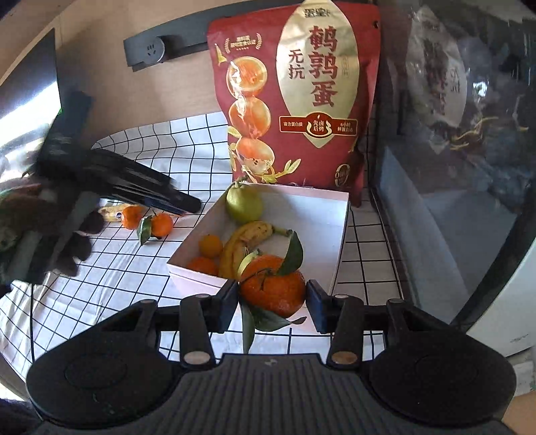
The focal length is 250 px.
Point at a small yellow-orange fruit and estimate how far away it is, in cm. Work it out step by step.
Position in the image: (210, 245)
Opposite edges: (210, 234), (210, 259)
Span in the image = 259 - 234 = 25 px
Actual span ≈ 3.5 cm
Distance = focal length · actual span / span in the image = 250 · 3.5 / 25 = 35.0 cm
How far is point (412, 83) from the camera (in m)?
0.283
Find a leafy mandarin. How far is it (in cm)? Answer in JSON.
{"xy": [268, 288], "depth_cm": 11.8}
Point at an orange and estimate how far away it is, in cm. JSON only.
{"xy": [203, 265], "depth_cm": 32.0}
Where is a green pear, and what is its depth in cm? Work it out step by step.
Position in the image: (244, 204)
Opposite edges: (239, 181), (249, 221)
Span in the image = √((249 - 239)² + (221 - 181)²) = 41 px
Actual span ≈ 6.6 cm
Distance = focal length · actual span / span in the image = 250 · 6.6 / 41 = 40.2 cm
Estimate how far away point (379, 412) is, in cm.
3.8
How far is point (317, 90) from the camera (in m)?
0.312
